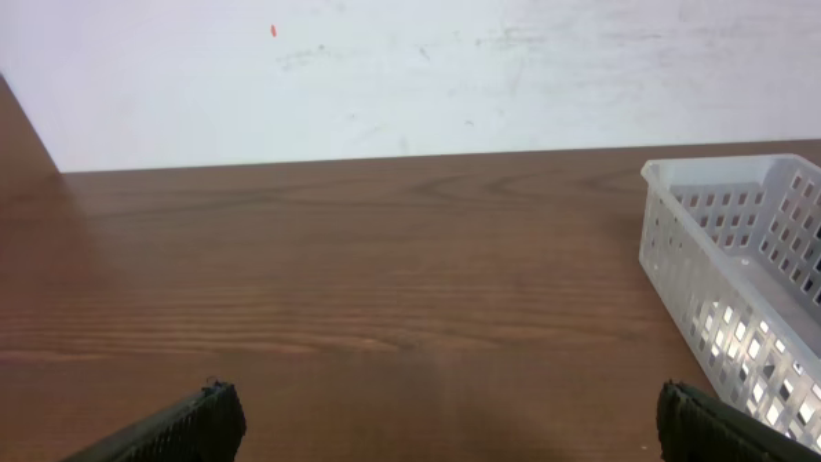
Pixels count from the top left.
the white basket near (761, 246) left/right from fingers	right: 28cm
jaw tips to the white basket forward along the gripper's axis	28cm
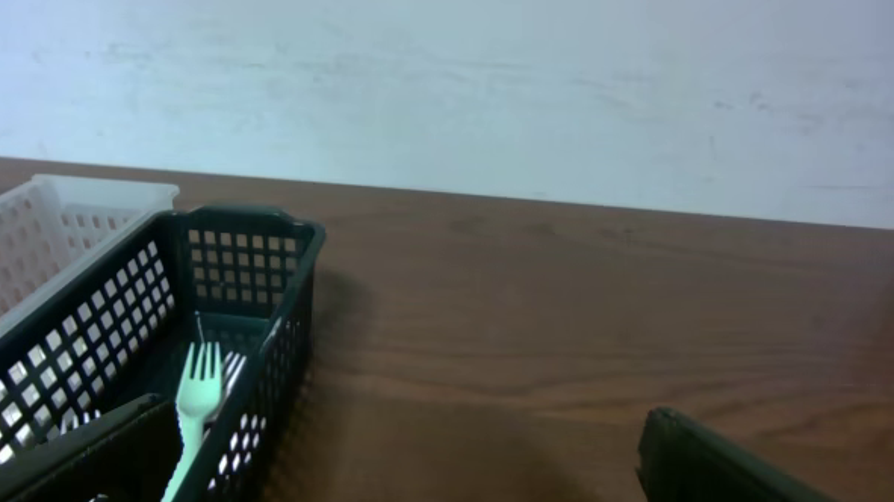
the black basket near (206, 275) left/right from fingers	left: 15cm
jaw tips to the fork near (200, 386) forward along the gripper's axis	17cm
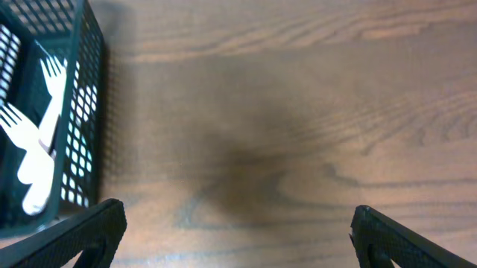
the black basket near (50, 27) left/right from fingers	left: 26cm
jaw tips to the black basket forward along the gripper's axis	29cm
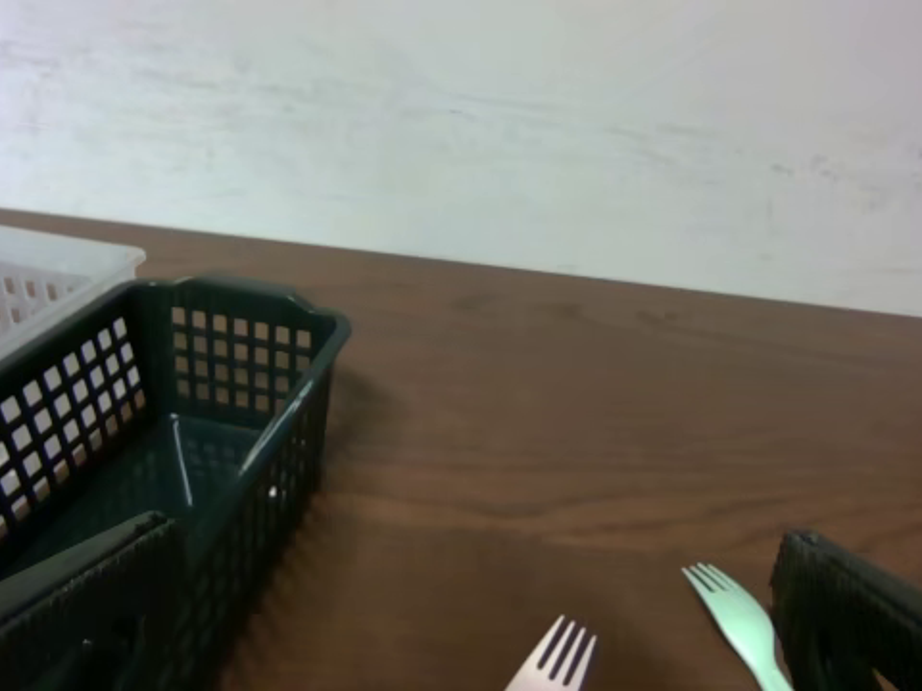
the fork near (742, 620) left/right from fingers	right: 12cm
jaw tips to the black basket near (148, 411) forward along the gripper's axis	23cm
